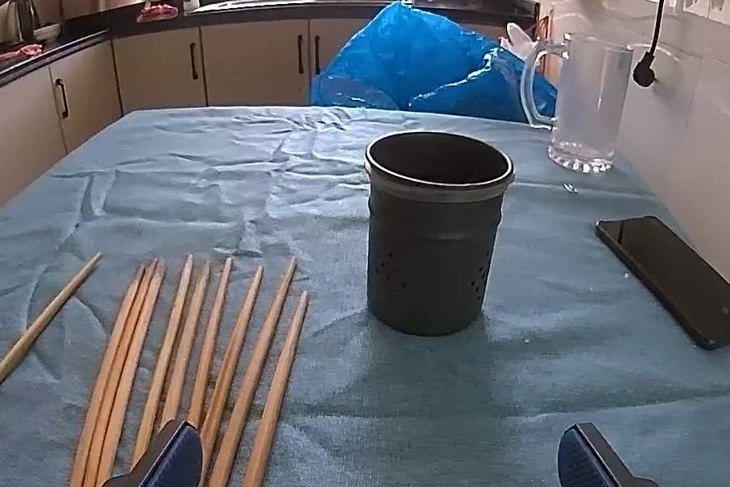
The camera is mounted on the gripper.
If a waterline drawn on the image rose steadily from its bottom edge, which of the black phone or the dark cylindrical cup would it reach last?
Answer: the dark cylindrical cup
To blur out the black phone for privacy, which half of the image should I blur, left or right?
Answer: right
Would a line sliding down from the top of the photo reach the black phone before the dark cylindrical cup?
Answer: no
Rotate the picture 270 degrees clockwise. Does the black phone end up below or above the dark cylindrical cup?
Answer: above
